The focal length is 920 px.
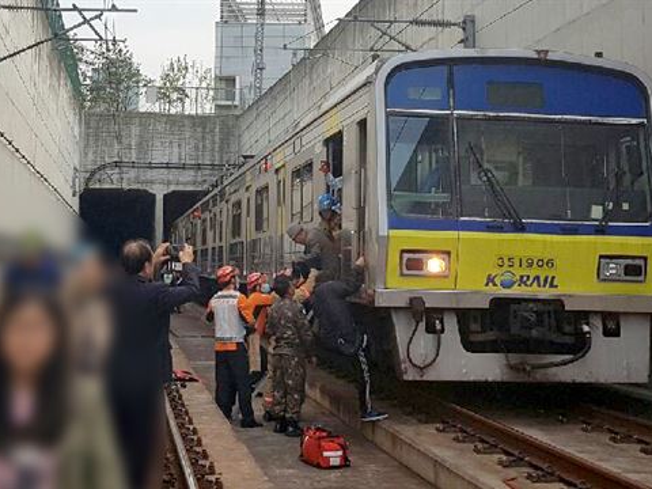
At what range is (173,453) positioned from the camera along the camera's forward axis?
6.63 metres

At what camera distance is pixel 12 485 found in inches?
44.6

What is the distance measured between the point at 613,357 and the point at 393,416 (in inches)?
76.9

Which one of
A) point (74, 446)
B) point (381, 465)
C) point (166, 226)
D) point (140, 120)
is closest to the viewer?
point (74, 446)

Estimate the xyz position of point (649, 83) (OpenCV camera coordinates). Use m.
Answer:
(2.79, -1.39, 8.06)

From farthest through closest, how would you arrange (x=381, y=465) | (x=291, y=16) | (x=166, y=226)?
1. (x=291, y=16)
2. (x=166, y=226)
3. (x=381, y=465)

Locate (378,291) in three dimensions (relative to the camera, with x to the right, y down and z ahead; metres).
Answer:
(0.42, 0.38, 7.46)

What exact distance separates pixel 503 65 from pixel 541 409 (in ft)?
10.7

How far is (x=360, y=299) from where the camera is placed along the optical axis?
791 cm

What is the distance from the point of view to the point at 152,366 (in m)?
1.33

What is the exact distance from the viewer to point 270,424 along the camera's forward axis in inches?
350

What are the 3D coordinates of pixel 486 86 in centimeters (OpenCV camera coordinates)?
(138, -136, 796)

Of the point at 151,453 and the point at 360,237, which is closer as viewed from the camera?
the point at 151,453

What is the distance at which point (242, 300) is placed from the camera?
8.58 m

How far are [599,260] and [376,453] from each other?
2437 mm

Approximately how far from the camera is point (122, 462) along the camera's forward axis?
1.23m

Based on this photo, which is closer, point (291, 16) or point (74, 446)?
point (74, 446)

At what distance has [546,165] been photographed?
7845 mm

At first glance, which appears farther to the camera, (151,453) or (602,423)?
(602,423)

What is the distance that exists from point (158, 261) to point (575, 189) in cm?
430

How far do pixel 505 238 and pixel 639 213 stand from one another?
1.22m

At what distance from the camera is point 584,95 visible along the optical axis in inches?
317

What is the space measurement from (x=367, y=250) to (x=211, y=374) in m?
5.75
